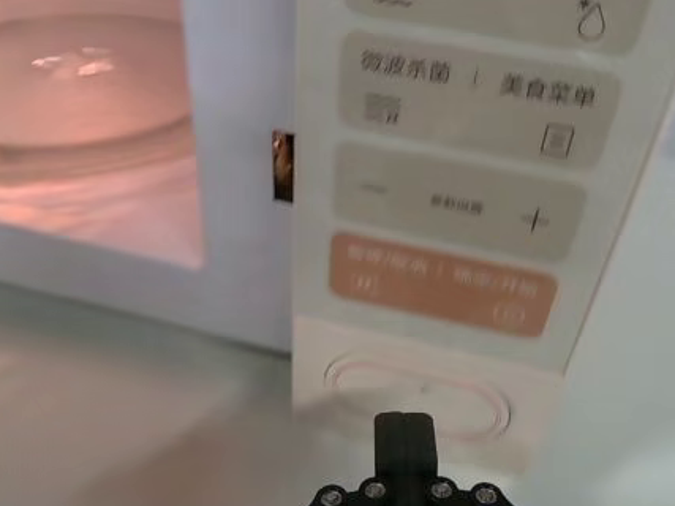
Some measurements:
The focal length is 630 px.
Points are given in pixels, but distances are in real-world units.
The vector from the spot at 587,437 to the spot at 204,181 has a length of 17.2 cm.
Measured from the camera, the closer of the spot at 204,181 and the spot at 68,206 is the spot at 204,181.
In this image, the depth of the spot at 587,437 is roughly 23.8 cm.
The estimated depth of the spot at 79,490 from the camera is 21.2 cm.
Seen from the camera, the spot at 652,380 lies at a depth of 26.0 cm.
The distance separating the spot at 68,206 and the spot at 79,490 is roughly 10.8 cm.
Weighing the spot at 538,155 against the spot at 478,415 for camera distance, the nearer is the spot at 538,155.
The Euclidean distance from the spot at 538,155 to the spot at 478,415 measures 9.1 cm.
